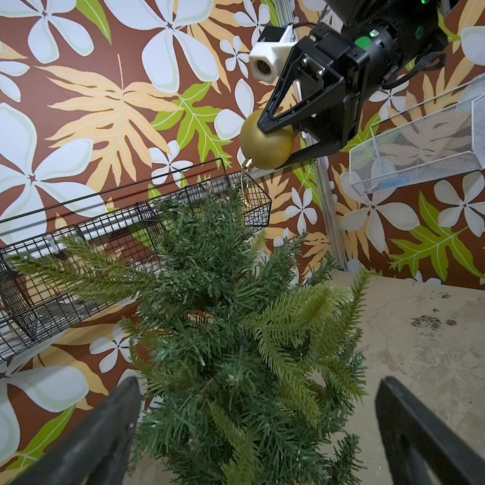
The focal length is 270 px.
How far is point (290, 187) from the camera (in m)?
0.846
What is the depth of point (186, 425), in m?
0.215
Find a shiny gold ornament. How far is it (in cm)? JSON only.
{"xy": [268, 148], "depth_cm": 26.7}
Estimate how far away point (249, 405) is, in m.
0.243
